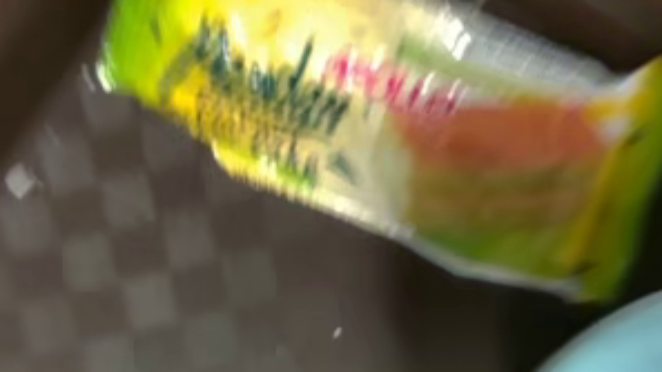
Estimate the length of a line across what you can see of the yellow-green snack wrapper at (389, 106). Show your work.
Physical size: about 12.5 cm
Endpoints: (111, 21), (652, 187)
Size in the image = sqrt((652 - 111)^2 + (187 - 21)^2) = 566 px
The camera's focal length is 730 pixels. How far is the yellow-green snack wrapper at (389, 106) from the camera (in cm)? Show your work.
Depth = focal length * physical size / size in the image = 730 * 12.5 / 566 = 16.1 cm
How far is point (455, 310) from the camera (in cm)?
16.9
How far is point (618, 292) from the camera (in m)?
0.169
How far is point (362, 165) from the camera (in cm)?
15.9
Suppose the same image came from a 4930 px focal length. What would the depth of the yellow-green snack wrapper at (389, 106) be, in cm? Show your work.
Depth = focal length * physical size / size in the image = 4930 * 12.5 / 566 = 108.9 cm
